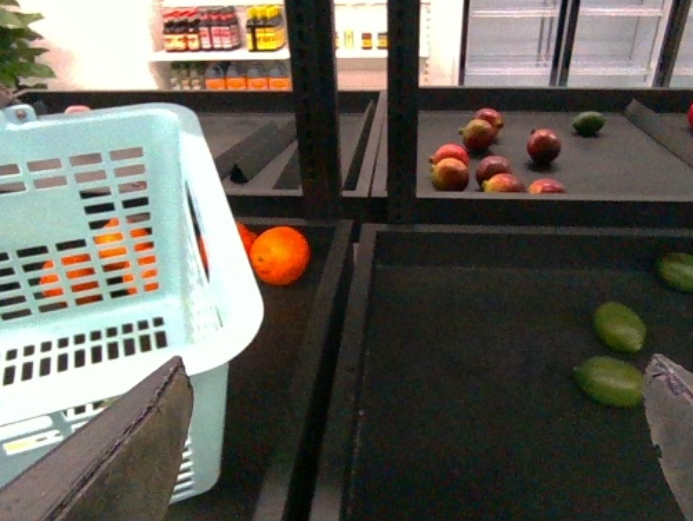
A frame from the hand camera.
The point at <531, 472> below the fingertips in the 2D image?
yes
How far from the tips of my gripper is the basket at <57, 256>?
45 cm
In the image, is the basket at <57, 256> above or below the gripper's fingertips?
above
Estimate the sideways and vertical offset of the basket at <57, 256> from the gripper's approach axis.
27 cm left; 17 cm down
